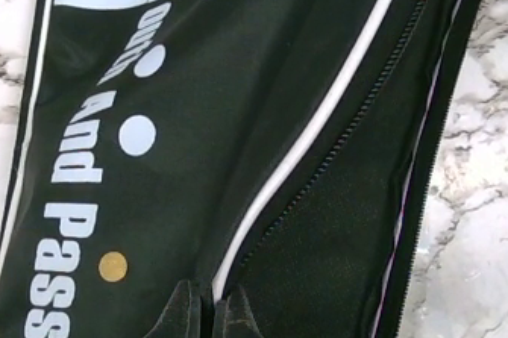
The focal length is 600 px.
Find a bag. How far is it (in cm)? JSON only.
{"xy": [257, 18], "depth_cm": 18.0}
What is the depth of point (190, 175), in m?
0.177
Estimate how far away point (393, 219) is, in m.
0.246
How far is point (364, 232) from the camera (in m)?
0.246
